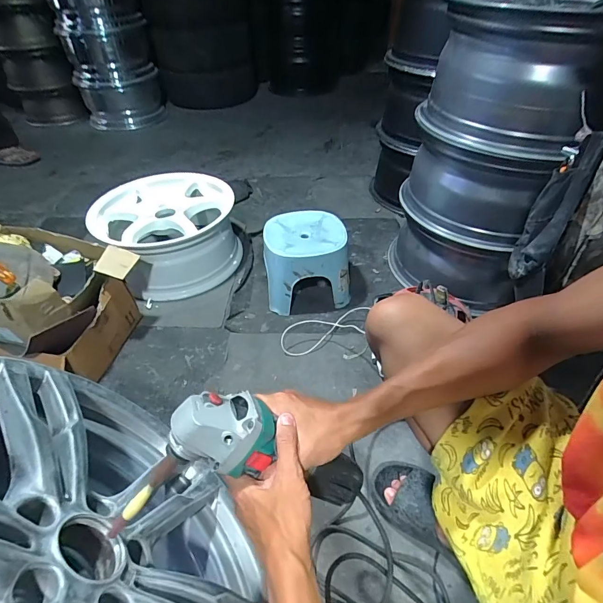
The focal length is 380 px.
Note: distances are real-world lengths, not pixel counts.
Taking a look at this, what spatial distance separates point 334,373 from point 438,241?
452 mm

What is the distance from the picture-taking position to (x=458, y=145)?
819 mm

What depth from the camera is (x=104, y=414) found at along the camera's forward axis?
55.4cm

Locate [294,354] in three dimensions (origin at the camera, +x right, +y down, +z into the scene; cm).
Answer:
(-1.8, 13.8, 97.4)

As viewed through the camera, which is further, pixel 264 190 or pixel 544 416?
pixel 264 190

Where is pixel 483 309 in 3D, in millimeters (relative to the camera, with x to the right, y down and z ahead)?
(509, 23, 1050)

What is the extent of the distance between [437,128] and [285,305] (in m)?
0.57

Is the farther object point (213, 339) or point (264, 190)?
point (264, 190)

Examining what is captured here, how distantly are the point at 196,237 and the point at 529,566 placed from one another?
0.98 m

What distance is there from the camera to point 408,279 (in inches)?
45.17

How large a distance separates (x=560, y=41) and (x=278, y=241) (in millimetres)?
680

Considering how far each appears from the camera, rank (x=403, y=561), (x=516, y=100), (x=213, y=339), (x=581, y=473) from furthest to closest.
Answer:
1. (x=213, y=339)
2. (x=516, y=100)
3. (x=403, y=561)
4. (x=581, y=473)

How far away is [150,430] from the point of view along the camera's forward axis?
588 mm

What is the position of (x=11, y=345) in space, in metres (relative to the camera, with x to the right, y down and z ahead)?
(-0.650, 0.098, 0.839)

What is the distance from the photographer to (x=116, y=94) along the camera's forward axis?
228.5 centimetres

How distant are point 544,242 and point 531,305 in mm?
269

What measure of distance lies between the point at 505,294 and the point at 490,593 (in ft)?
2.62

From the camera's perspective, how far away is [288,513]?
335mm

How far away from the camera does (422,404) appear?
41.4 centimetres

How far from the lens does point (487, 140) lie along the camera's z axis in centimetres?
77.3

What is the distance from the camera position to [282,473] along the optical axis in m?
0.36

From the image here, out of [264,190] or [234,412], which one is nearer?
[234,412]

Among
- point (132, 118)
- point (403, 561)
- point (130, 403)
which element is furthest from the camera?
point (132, 118)
